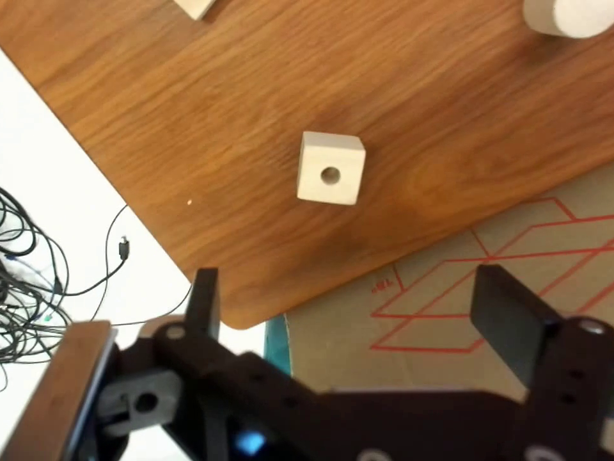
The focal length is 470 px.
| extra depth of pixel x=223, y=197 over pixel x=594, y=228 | 1.6 inches |
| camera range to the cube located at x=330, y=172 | 9.8 inches |
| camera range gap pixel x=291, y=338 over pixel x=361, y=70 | 1.8 inches |
